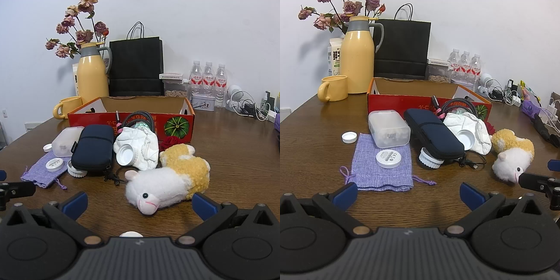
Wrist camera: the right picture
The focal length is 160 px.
checking depth order, the white puck seen at [388, 158] or the spot at [457, 205] nearer the camera?
=> the spot at [457, 205]
If I'm looking through this camera, how far away is the navy zip case seen at [434, 133], in inches?
=> 10.5 in
How far back from the lens is the lilac drawstring pouch seen at [384, 170], in inches?
=> 9.2 in
Tell me if the spot at [483, 160] is nearer to the camera than 30 in.
=> yes
Which lies at a shorter distance from the camera: the spot at [403, 189] or the spot at [423, 60]?
=> the spot at [403, 189]
Tell me how far into the scene the spot at [312, 158] sits, measured from the camera. Measure in inches.
=> 9.3 in
